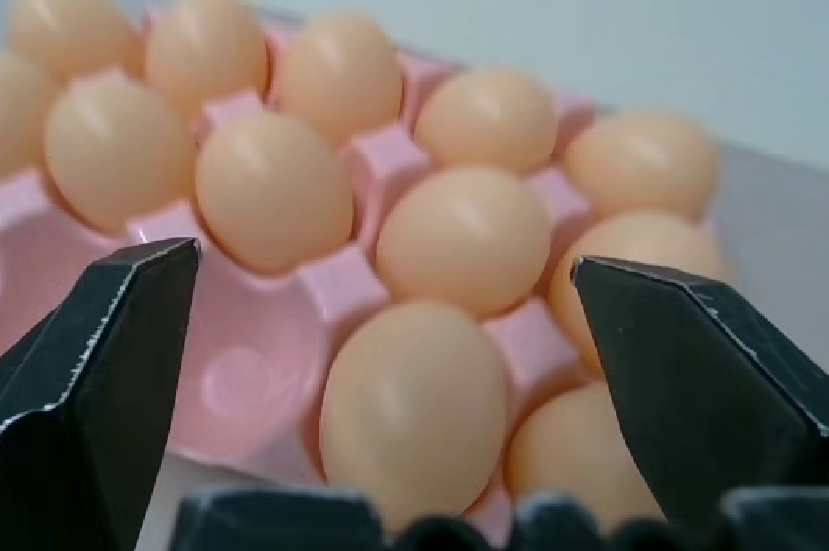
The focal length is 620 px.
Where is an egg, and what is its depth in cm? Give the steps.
Location: (415, 396)
Endpoints: (321, 416), (507, 416)
Size in the image = 507 - 321 = 186 px
Actual size ≈ 3.7 cm
Distance from the camera = focal length × actual size / size in the image = 620 × 3.7 / 186 = 12.3 cm
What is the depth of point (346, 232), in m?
0.159
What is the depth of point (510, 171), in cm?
17.1
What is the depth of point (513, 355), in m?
0.139
